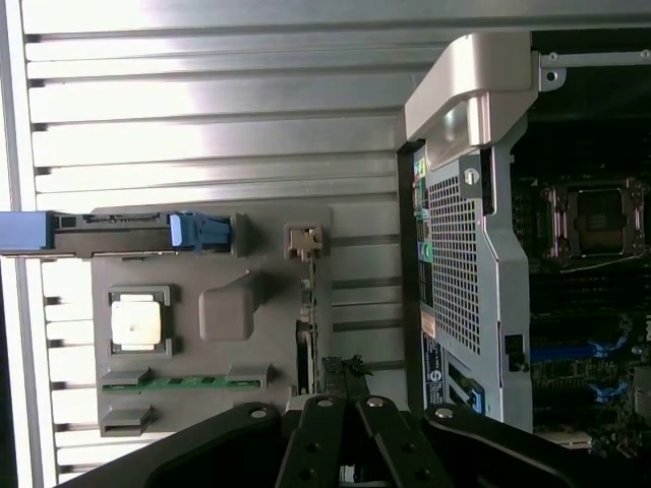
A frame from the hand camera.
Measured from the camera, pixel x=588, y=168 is 359 millimetres away.
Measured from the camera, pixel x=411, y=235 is 359 millimetres away.
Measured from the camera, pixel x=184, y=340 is 367 millimetres away.
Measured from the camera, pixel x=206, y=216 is 267 millimetres away.
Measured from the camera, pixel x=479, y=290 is 234 millimetres away.
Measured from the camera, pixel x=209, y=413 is 369 millimetres away.
